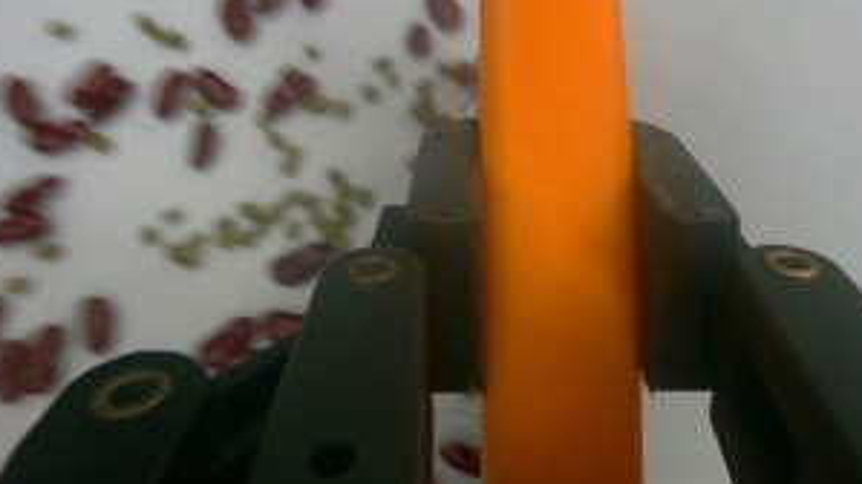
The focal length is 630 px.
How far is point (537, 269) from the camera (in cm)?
8.4
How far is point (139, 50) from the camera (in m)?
0.184
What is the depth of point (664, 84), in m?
0.198
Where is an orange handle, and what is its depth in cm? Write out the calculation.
Location: (560, 309)
Edge pixels: (483, 179), (630, 178)
Apparent size = √((630 - 483)² + (179 - 178)²) = 147 px
True size ≈ 2.0 cm
Depth = focal length × true size / apparent size = 630 × 2.0 / 147 = 8.6 cm
